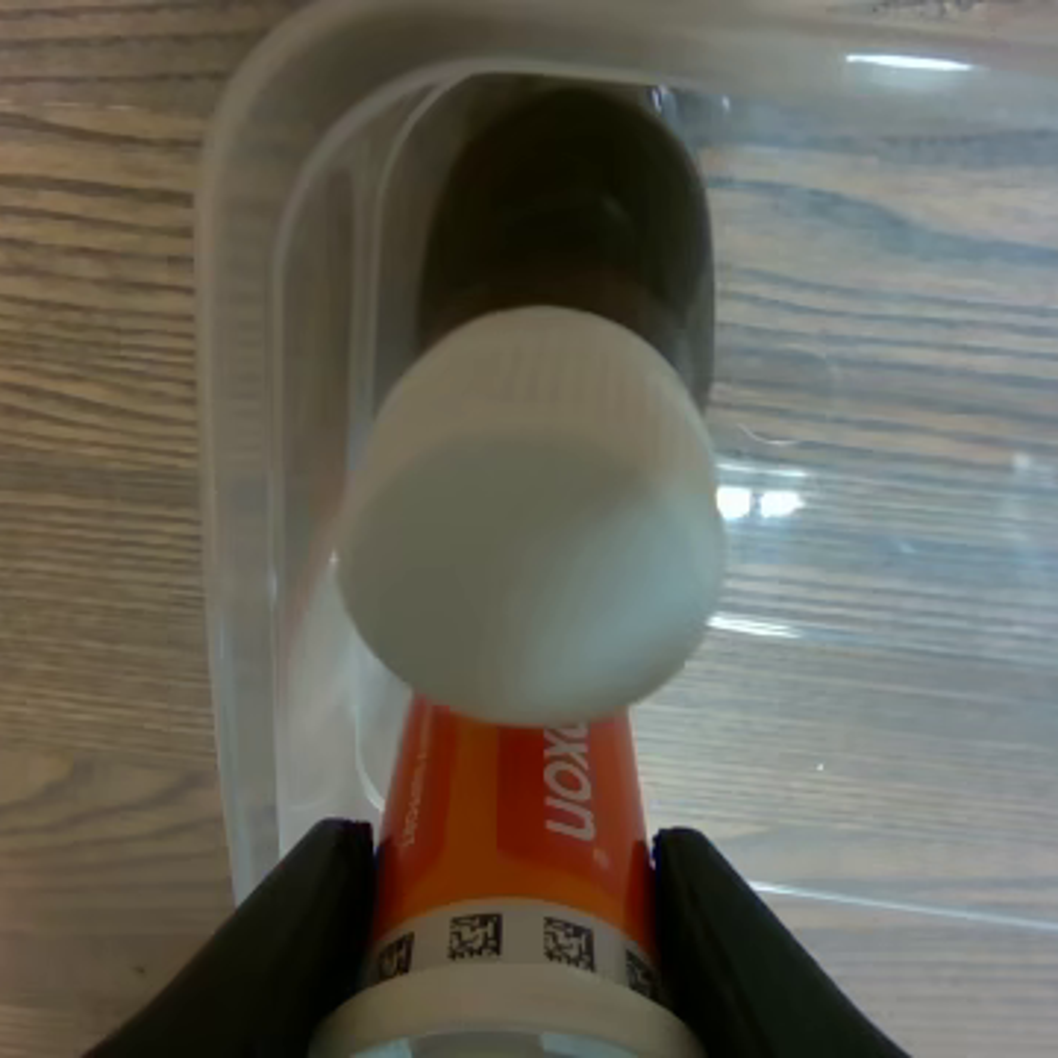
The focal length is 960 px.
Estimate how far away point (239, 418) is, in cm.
19.5
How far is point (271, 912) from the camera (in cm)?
7.2
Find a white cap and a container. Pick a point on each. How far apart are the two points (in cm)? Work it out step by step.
White cap: at (533, 530), depth ≈ 6.6 cm
Container: at (1041, 724), depth ≈ 22.0 cm
Gap across the image ≈ 13.1 cm
Depth gap = 22.0 − 6.6 = 15.4 cm
Straight-line distance = √(gap across the image² + depth gap²) = √(13.1² + 15.4²) = 20.2 cm
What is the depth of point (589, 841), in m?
0.08
